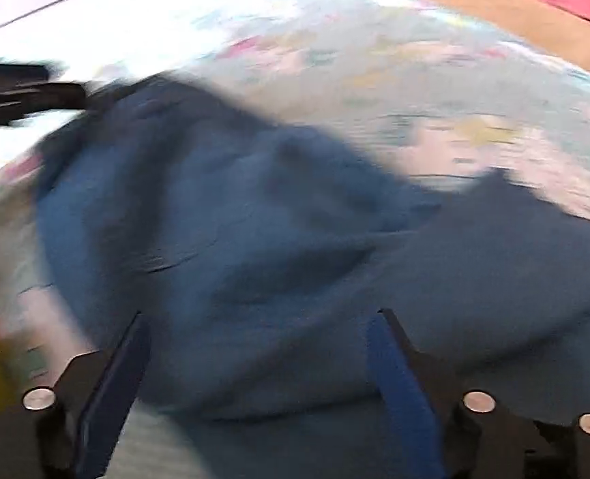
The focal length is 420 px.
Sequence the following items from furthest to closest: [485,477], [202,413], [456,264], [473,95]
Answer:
1. [473,95]
2. [456,264]
3. [202,413]
4. [485,477]

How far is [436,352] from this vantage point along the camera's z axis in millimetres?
169

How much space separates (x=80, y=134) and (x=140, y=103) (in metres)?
0.047

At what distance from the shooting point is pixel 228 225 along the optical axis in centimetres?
21.5

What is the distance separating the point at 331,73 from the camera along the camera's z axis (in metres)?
0.388

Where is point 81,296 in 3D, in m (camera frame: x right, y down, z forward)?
(-0.114, 0.032, 0.204)

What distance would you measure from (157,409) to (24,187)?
8.65 inches

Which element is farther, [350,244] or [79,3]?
[79,3]

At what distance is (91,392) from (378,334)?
0.235ft

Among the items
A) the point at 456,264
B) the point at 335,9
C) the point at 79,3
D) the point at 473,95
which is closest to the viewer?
the point at 456,264

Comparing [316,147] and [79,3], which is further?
[79,3]

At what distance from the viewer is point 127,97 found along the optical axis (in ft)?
0.872

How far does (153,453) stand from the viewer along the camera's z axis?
0.155 metres

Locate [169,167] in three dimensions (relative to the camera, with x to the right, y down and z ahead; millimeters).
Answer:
(-74, -43, 238)

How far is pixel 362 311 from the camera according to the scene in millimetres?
183

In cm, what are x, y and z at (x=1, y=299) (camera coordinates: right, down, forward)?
(-17.9, 4.0, 21.1)

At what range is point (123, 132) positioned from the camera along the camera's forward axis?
248mm

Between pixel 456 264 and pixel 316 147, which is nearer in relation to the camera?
pixel 456 264

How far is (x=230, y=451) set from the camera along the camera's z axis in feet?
0.488

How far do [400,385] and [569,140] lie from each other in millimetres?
324

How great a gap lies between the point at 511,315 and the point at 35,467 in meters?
0.185

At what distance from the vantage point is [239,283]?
7.62 inches

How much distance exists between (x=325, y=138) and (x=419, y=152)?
0.071 m
